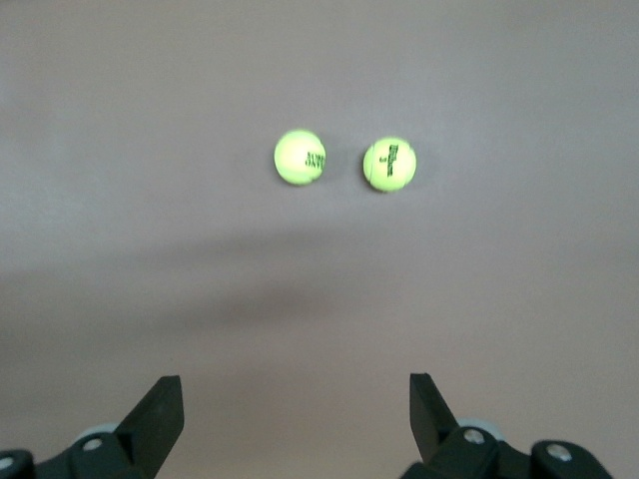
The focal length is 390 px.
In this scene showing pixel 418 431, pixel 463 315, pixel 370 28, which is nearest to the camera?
pixel 418 431

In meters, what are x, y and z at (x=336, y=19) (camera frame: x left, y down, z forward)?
(-0.020, -0.299, 0.518)

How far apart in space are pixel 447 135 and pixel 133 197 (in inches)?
17.85

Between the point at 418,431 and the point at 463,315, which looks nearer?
the point at 418,431

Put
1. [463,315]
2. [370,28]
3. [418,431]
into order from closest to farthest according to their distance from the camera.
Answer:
[418,431], [370,28], [463,315]

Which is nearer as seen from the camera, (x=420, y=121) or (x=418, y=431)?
(x=418, y=431)

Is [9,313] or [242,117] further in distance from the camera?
[9,313]

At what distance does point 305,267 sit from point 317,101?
0.234 meters

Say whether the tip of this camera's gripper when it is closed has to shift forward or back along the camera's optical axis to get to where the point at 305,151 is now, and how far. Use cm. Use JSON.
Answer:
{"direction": "forward", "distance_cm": 32.2}

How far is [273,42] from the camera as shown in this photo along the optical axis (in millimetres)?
523

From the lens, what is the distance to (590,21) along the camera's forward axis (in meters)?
0.510

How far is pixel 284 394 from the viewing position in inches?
23.04

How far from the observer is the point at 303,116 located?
0.535 m

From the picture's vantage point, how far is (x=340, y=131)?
0.536m

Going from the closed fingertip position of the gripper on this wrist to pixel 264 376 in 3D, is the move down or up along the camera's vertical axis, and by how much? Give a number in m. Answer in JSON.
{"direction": "down", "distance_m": 0.145}

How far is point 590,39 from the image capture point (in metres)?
0.513

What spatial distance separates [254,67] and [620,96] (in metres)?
0.501

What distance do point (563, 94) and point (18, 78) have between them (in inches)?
29.73

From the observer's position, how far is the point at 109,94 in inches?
21.08

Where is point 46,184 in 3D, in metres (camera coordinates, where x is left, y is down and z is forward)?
(0.397, -0.082, 0.552)

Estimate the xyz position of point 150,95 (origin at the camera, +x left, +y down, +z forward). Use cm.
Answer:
(23.9, -20.3, 53.5)

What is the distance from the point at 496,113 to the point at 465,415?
0.446 meters

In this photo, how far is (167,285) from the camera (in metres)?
0.567

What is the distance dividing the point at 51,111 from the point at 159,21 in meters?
0.198

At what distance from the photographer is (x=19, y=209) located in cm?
55.7

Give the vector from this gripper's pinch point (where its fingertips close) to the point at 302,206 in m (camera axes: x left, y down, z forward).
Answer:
(0.017, -0.109, 0.386)

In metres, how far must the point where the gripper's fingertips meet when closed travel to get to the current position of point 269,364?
0.440
